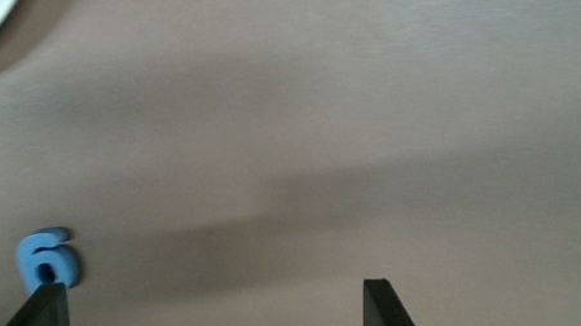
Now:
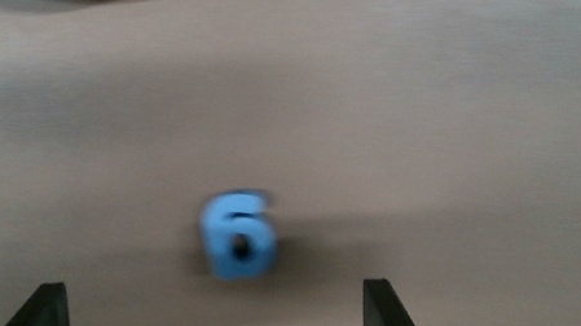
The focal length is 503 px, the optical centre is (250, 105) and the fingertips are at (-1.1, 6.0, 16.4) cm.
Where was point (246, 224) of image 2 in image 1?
[48, 255]
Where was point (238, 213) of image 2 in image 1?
[41, 247]
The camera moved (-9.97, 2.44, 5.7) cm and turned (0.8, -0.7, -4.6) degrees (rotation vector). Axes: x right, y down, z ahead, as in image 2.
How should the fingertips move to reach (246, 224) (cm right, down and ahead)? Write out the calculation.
Match in image 1: (48, 255)
Lens distortion: small
Without the rotation = (48, 255) rotated by (-0.8, 0.7, 4.6) degrees = (43, 245)
Disparity in x = 43 - 246 = -203 px
Pixels from centre = 43 - 250 = -207 px
Depth = (focal length × move right - pixels from centre × move ahead) / disparity = (503 × (-9.97) - (-207) × 5.7) / (-203) = (-5014.91 - (-1179.9)) / (-203) = -3835.01 / (-203) = 18.9 cm
Right of the camera = (x - centre x) × depth / focal length = (246 - 250) × 18.9 / 503 = -0.2 cm
Down from the camera = (y - centre y) × depth / focal length = (224 - 105) × 18.9 / 503 = 4.5 cm
From the fingertips = (right, down, depth) - fingertips = (-0.2, 4.5, 18.9) - (-1.1, 6.0, 16.4) = (0.9, -1.5, 2.5) cm
Between the fingers? no
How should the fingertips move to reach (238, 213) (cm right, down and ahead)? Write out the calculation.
Match in image 1: (41, 247)
Lens distortion: small
Without the rotation = (41, 247) rotated by (-0.8, 0.7, 4.6) degrees = (36, 237)
Disparity in x = 36 - 238 = -202 px
Pixels from centre = 36 - 250 = -214 px
Depth = (focal length × move right - pixels from centre × move ahead) / disparity = (503 × (-9.97) - (-214) × 5.7) / (-202) = (-5014.91 - (-1219.8)) / (-202) = -3795.11 / (-202) = 18.8 cm
Right of the camera = (x - centre x) × depth / focal length = (238 - 250) × 18.8 / 503 = -0.4 cm
Down from the camera = (y - centre y) × depth / focal length = (213 - 105) × 18.8 / 503 = 4.0 cm
From the fingertips = (right, down, depth) - fingertips = (-0.4, 4.0, 18.8) - (-1.1, 6.0, 16.4) = (0.7, -2.0, 2.4) cm
Between the fingers? no
